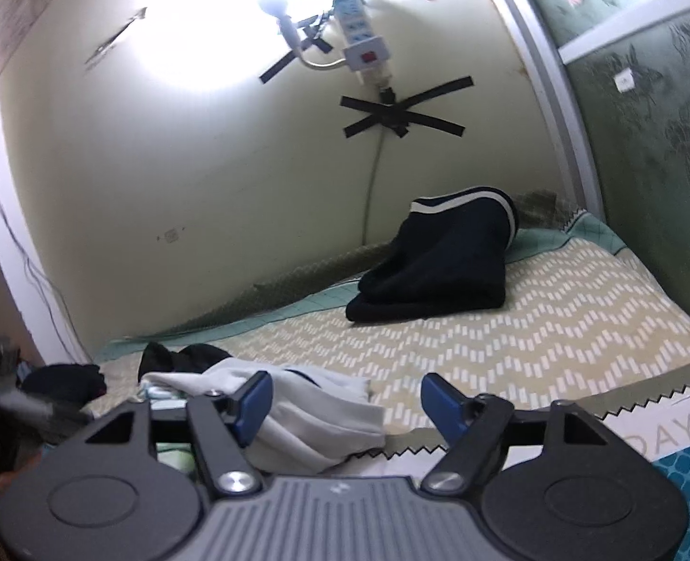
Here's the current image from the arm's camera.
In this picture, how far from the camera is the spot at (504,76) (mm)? 558
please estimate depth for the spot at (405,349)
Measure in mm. 352
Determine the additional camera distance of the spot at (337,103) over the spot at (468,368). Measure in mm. 344
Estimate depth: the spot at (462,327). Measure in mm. 344
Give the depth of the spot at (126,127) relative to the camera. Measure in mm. 690
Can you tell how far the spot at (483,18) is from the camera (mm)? 525
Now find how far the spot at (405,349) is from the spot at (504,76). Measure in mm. 572
